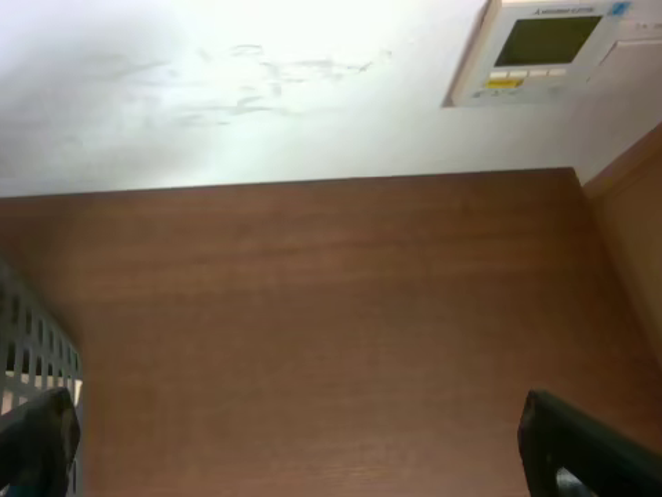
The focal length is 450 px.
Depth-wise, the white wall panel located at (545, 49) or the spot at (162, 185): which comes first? the white wall panel located at (545, 49)
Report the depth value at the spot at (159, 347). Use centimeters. roughly 48 centimeters
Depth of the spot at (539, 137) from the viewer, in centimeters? roughly 59 centimeters
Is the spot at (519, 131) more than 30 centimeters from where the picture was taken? yes
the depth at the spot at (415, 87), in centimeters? roughly 48 centimeters
